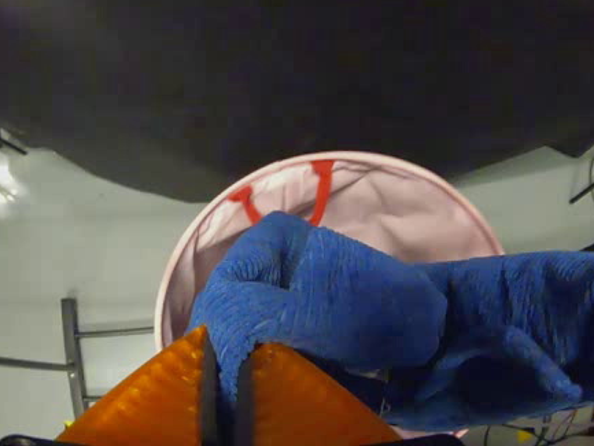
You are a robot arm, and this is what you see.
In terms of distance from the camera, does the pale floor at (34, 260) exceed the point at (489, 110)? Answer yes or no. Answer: Yes
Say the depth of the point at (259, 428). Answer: ~9.9 cm
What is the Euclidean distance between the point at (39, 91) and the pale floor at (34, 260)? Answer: ~44.0 cm
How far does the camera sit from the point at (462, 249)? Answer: ~47.8 cm
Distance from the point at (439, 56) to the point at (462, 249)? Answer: ~28.1 cm
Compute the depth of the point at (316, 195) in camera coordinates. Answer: ~46.4 cm
